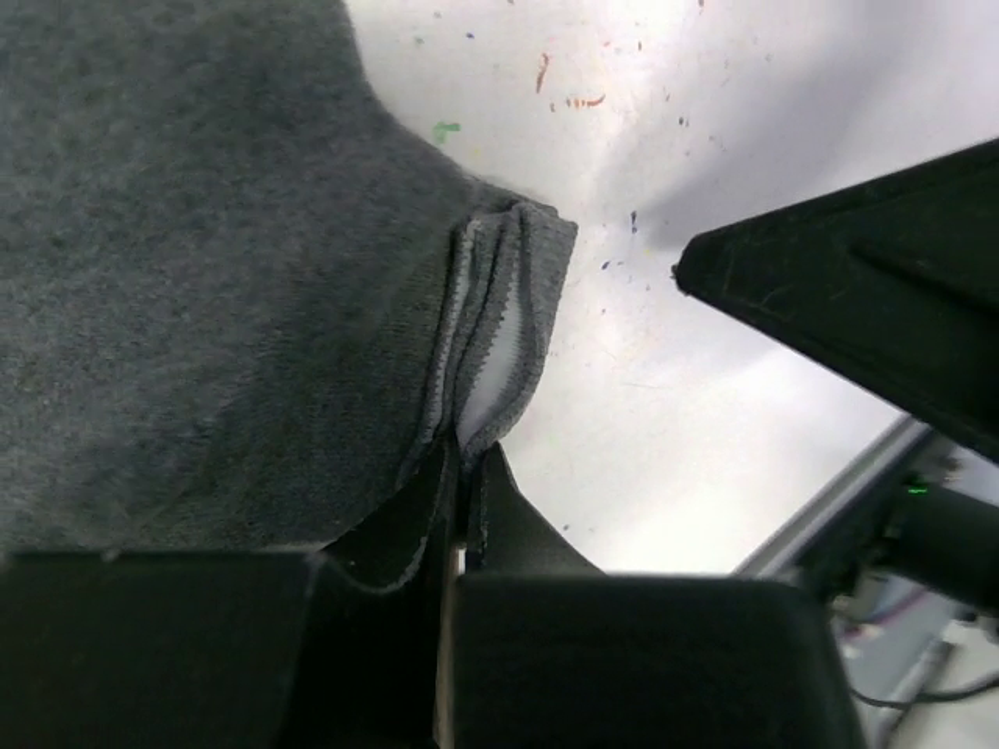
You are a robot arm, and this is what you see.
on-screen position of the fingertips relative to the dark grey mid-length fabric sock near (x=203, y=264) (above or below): Below.
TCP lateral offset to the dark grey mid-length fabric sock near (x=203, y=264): Left: 4.6 cm.
